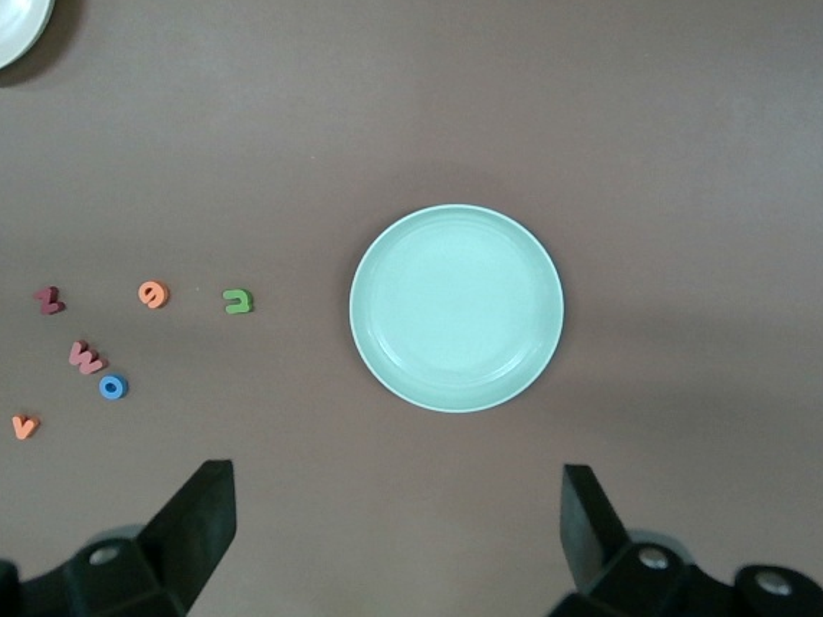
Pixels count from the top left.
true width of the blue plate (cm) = 19.8
